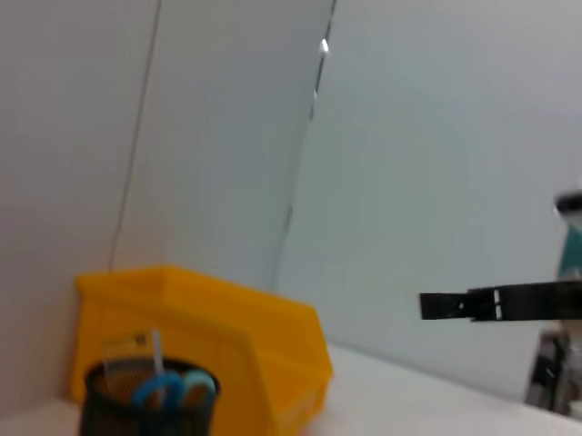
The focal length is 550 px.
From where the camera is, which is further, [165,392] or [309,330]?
[309,330]

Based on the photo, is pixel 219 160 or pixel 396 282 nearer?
pixel 219 160

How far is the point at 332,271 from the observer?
2.865 feet

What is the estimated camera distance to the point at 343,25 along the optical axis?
87.2cm

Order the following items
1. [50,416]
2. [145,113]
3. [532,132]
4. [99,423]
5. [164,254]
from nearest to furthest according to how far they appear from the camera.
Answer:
[99,423] < [50,416] < [145,113] < [164,254] < [532,132]

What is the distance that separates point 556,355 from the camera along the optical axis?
2138mm

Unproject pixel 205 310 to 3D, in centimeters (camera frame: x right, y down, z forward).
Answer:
(-8.6, 9.7, 59.5)

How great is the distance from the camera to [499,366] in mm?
778

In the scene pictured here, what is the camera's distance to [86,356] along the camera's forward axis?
1.663 ft

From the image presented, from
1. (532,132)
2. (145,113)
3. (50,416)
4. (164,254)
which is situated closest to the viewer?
(50,416)

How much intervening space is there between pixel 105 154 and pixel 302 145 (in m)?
0.432

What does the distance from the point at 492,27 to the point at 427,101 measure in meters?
0.130

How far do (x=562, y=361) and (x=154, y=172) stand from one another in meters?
2.048

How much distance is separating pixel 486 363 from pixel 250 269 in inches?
14.17

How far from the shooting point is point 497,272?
2.555 feet

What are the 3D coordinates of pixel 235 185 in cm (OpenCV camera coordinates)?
(-6.5, -4.6, 72.8)

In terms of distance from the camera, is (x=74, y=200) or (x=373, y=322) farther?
(x=373, y=322)

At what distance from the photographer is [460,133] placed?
2.626ft

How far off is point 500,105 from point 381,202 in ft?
0.698

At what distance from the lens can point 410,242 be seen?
0.826 meters

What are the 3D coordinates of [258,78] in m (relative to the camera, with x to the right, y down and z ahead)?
(-0.034, -0.185, 0.722)

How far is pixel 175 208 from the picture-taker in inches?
24.41

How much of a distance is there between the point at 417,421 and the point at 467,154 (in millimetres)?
379
